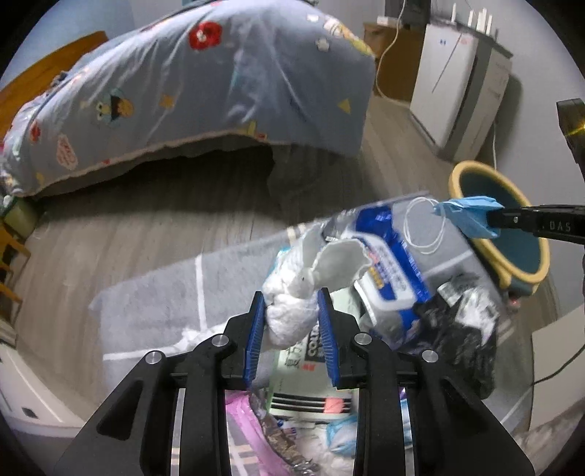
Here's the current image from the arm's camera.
Compare the depth of pixel (411, 269) and pixel (430, 303). Which is farther?
[A] pixel (430, 303) [B] pixel (411, 269)
B
How far into the scene is pixel (152, 130), counting from the camera?
[A] 125.3in [B] 33.0in [C] 64.3in [D] 17.0in
D
how far is it pixel (274, 306) to pixel (411, 269)
[A] 6.6in [B] 1.6in [C] 3.2in
A
How much more distant from the viewpoint is pixel (284, 175) than pixel (170, 82)?
[A] 8.8in [B] 40.7in [C] 18.9in
A
Which is more close to camera, pixel (301, 183) or pixel (274, 306)?
[A] pixel (301, 183) [B] pixel (274, 306)
B
